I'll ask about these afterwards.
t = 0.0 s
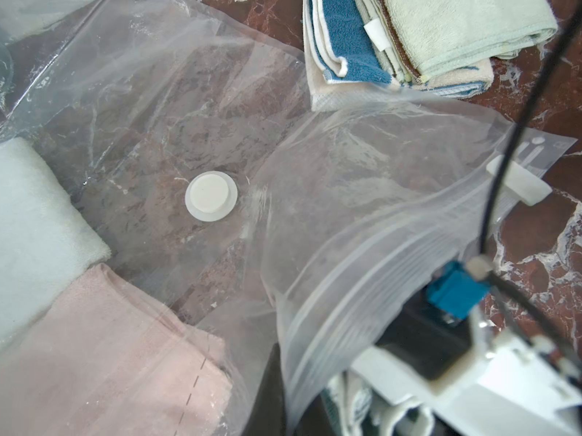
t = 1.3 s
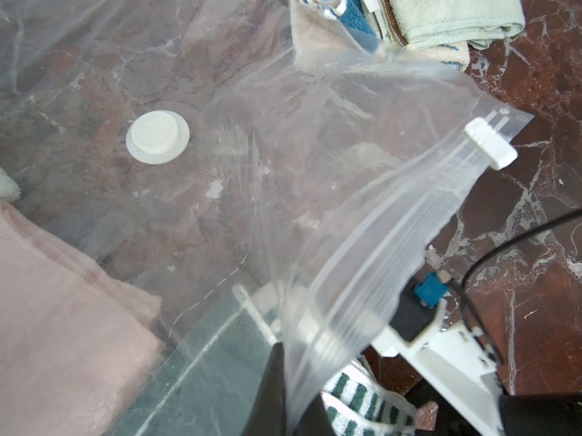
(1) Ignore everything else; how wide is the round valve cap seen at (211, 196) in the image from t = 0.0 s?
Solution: 2.3 inches
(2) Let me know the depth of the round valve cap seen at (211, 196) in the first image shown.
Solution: 10.7 inches
